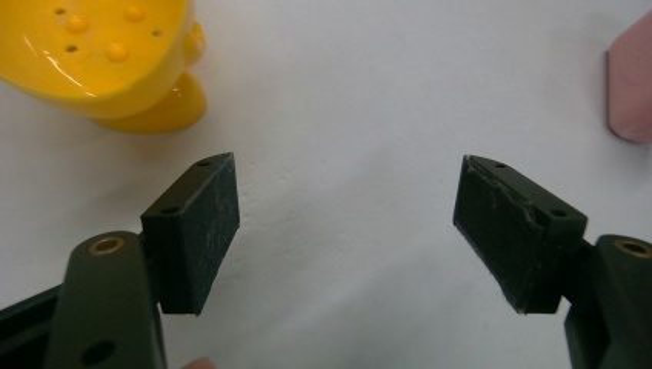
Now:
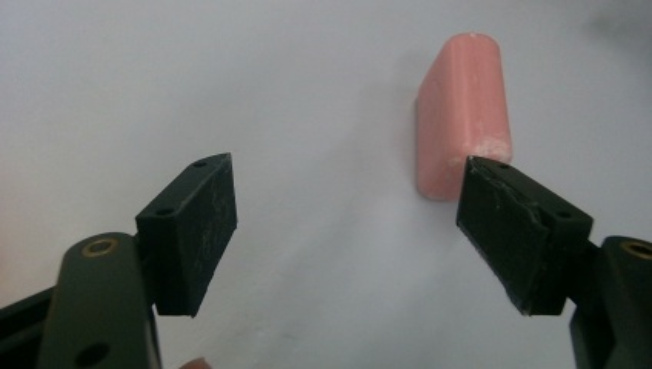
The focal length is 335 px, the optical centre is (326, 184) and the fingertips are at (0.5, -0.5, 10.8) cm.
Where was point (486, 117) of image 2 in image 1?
out of view
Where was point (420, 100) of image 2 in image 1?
[612, 53]
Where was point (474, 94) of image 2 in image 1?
out of view
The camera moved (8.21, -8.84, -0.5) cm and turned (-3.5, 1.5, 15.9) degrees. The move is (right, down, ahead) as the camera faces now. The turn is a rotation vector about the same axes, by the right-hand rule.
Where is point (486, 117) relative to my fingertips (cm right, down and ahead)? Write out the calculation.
Match in image 1: out of view, so can't triangulate
Depth by eye: about 15.1 cm
Right of the camera = (x - centre x) * depth / focal length = (486 - 326) * 15.1 / 335 = 7.2 cm
Down from the camera = (y - centre y) * depth / focal length = (117 - 184) * 15.1 / 335 = -3.0 cm
From the fingertips = (right, down, depth) - fingertips = (7.2, -3.0, 15.1) - (0.5, -0.5, 10.8) = (6.7, -2.5, 4.3) cm
Between the fingers? no
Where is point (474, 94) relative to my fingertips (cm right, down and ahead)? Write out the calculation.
Match in image 1: out of view, so can't triangulate
Depth by eye: about 15.7 cm
Right of the camera = (x - centre x) * depth / focal length = (474 - 326) * 15.7 / 335 = 6.9 cm
Down from the camera = (y - centre y) * depth / focal length = (94 - 184) * 15.7 / 335 = -4.2 cm
From the fingertips = (right, down, depth) - fingertips = (6.9, -4.2, 15.7) - (0.5, -0.5, 10.8) = (6.4, -3.7, 4.9) cm
Between the fingers? no
